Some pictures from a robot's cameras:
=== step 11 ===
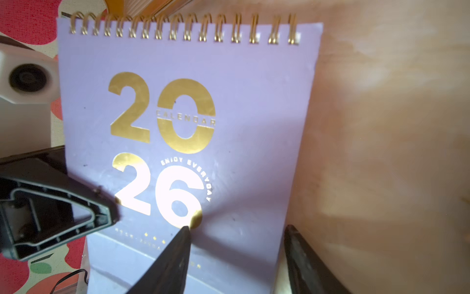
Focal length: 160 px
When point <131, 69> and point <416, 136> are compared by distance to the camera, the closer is point <416, 136>.
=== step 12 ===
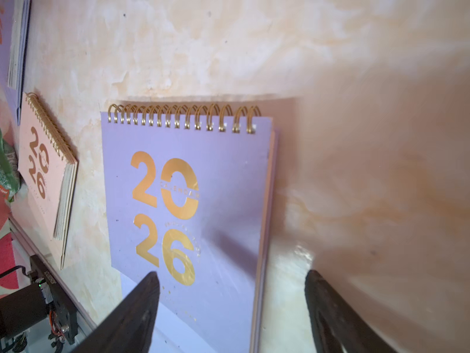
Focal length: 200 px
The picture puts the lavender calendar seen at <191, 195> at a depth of 11.9 centimeters.
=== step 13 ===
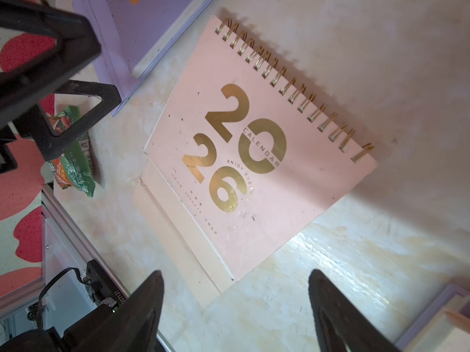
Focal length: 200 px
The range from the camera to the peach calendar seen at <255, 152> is 15.8 centimeters.
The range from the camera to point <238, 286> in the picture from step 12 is 11.3 centimeters.
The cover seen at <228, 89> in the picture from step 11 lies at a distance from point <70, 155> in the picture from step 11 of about 11.6 centimeters.
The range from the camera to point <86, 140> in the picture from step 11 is 10.3 centimeters.
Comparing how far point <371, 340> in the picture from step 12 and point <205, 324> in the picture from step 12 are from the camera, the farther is point <205, 324> in the picture from step 12.
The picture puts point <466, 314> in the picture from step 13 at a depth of 10.9 centimeters.
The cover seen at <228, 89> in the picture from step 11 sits 7.7 centimeters from the camera.
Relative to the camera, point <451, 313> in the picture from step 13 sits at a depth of 10.1 centimeters.
